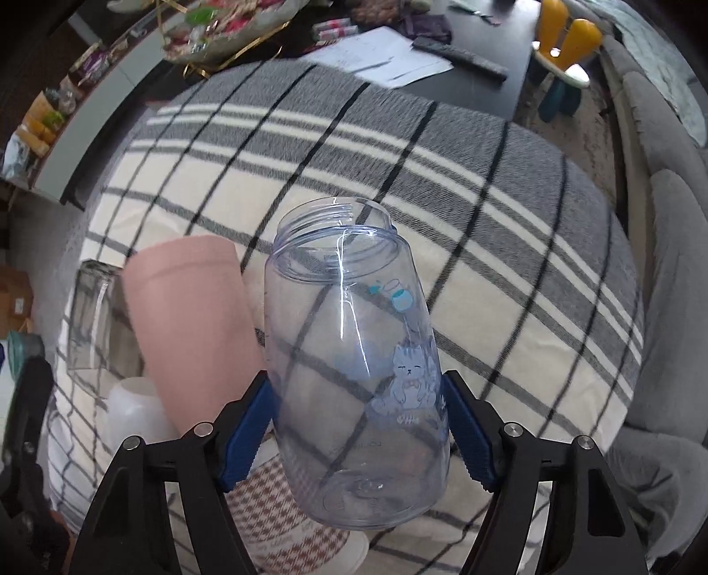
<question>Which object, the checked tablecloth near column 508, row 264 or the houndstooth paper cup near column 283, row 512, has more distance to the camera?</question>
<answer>checked tablecloth</answer>
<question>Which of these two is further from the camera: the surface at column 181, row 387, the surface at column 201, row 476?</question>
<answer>surface at column 181, row 387</answer>
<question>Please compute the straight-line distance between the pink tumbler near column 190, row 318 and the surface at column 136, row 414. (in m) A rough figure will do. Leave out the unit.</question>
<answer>0.08</answer>
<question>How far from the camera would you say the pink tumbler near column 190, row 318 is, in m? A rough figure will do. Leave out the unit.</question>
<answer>0.11</answer>
